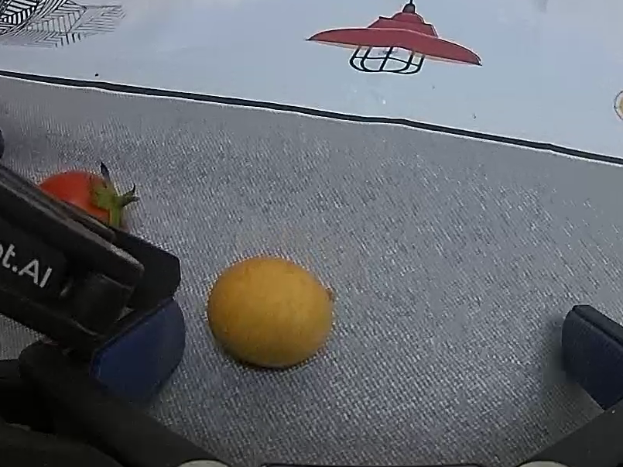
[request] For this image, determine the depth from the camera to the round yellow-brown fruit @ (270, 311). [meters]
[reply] Around 0.131 meters.
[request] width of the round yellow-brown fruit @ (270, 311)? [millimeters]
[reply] Around 30 millimeters.
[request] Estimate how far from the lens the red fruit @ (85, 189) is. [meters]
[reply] Around 0.159 meters.
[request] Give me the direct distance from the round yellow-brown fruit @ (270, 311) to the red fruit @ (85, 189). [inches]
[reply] Around 2.9 inches.
